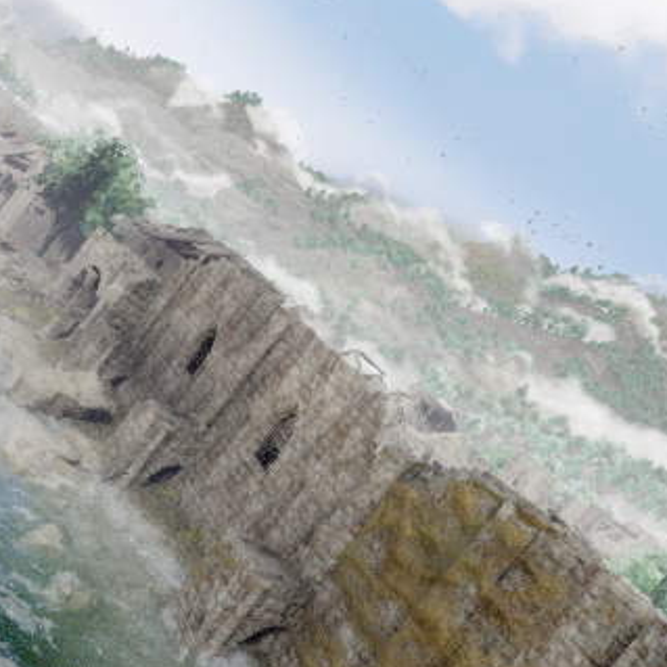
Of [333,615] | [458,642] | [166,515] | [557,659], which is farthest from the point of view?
[166,515]

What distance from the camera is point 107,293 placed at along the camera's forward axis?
4080 centimetres

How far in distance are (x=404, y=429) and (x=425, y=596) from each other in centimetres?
5800

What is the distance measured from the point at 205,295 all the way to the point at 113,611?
18.7 m

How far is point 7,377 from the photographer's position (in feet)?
104

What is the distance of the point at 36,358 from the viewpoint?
3561 cm

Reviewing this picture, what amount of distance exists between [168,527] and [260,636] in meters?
6.55

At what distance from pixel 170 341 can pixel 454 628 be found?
22.1 metres

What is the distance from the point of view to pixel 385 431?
2093 inches

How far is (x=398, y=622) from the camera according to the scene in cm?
2079

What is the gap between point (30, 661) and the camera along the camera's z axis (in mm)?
16952

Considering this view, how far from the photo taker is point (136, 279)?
1608 inches

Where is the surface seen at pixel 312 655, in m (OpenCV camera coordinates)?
(-0.75, 10.73, 21.82)

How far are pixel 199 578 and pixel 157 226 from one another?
40164 millimetres

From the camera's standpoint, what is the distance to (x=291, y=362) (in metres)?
29.5

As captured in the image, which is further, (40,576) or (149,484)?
(149,484)

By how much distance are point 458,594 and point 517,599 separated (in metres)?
1.70

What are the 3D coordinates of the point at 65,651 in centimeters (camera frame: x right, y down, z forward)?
(-762, 904, 1807)

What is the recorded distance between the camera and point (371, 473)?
23715mm

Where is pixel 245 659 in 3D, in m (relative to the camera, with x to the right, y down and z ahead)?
(-3.04, 11.12, 22.14)

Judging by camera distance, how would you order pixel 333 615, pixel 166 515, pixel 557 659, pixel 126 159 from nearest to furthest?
pixel 557 659
pixel 333 615
pixel 166 515
pixel 126 159

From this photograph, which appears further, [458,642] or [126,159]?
[126,159]

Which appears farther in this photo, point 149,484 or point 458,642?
point 149,484
